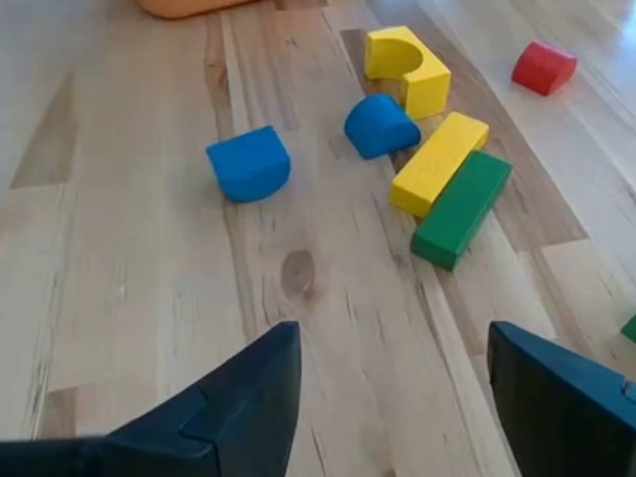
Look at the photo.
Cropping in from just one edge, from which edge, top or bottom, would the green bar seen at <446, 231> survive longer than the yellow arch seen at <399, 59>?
Top

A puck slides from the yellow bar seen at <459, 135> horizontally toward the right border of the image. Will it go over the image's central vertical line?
No

